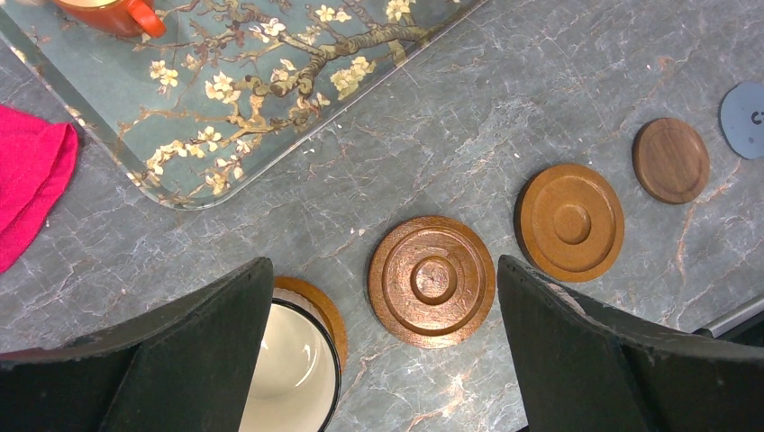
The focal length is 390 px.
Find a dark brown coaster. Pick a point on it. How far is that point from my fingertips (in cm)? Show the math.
Where the fingertips would meet: at (382, 265), depth ≈ 14.9 cm
Dark brown coaster: at (672, 164), depth ≈ 39.1 cm
Forward = object depth − fingertip depth = 39.1 − 14.9 = 24.2 cm
Right of the fingertips ≈ 29.1 cm
Down from the fingertips ≈ -7.2 cm
Distance = √(forward² + right² + down²) = √(24.2² + 29.1² + (-7.2)²) = 38.5 cm
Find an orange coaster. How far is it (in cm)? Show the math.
Pixel: (431, 270)
Edges: (432, 216), (432, 347)
Size in the image = 347 − 216 = 131 px
True size ≈ 10.7 cm
Distance = focal length × true size ÷ size in the image = 390 × 10.7 ÷ 131 = 31.9 cm
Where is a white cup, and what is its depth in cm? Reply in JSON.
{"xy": [293, 396], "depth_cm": 27.3}
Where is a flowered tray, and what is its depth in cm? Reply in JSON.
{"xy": [200, 101], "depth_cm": 30.4}
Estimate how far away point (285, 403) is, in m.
0.266
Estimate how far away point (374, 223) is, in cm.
32.7
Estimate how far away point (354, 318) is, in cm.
31.5
